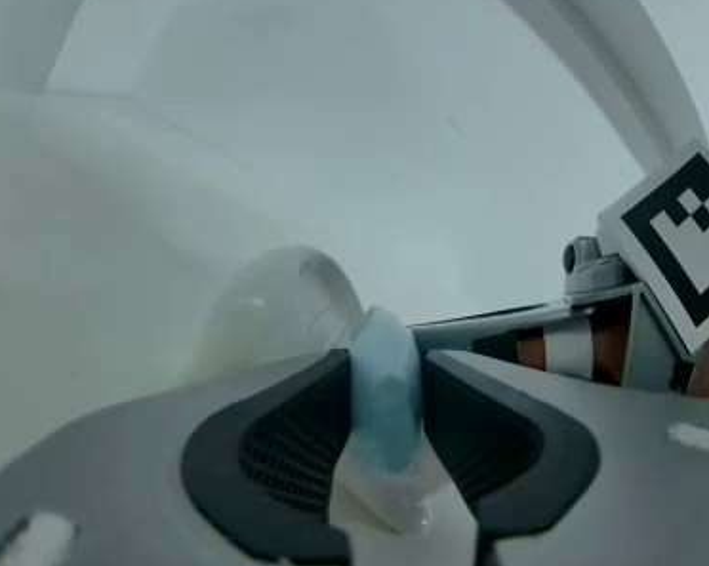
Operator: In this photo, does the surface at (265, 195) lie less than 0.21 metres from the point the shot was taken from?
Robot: No
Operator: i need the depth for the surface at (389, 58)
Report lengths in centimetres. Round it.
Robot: ~40 centimetres
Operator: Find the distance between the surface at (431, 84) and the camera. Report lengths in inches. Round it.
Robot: ~17 inches
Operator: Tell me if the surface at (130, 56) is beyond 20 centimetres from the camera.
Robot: Yes
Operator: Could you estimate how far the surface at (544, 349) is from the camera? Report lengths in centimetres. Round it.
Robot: ~11 centimetres
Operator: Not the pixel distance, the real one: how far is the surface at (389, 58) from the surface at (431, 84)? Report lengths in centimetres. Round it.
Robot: ~9 centimetres
